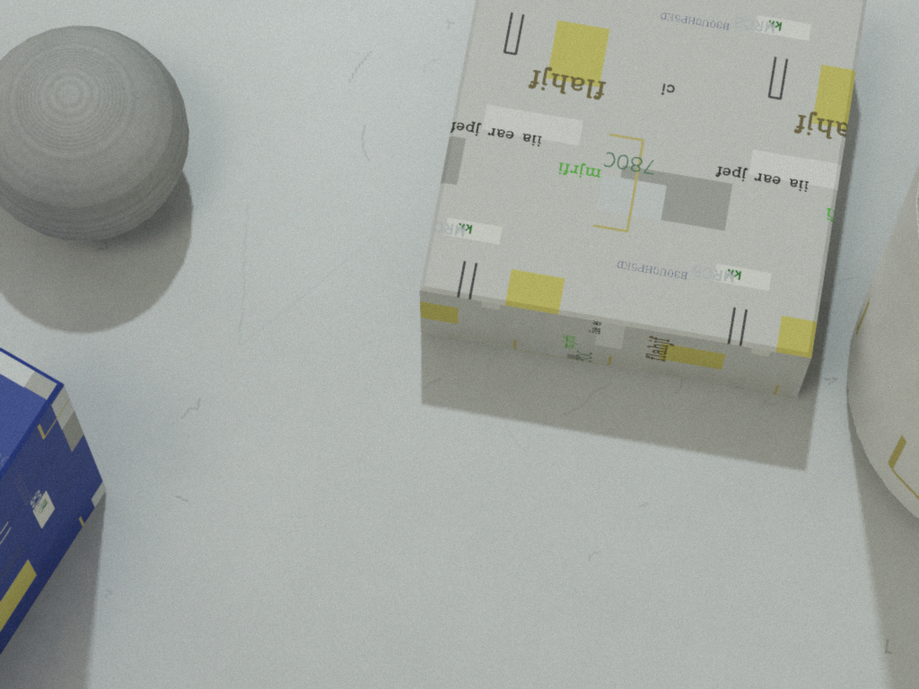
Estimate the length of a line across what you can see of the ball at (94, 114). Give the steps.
Physical size ≈ 4.2 cm
Endpoints: (94, 26), (94, 239)
Size in pixels = 239 − 26 = 213 px
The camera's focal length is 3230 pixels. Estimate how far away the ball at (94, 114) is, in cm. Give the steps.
Distance from the camera = focal length × physical size ÷ size in pixels = 3230 × 4.2 ÷ 213 = 63.7 cm
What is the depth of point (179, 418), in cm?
64.8
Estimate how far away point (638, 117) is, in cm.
63.7
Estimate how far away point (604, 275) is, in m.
0.627
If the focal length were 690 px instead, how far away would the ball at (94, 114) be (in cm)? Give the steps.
Distance from the camera = focal length × physical size ÷ size in pixels = 690 × 4.2 ÷ 213 = 13.6 cm
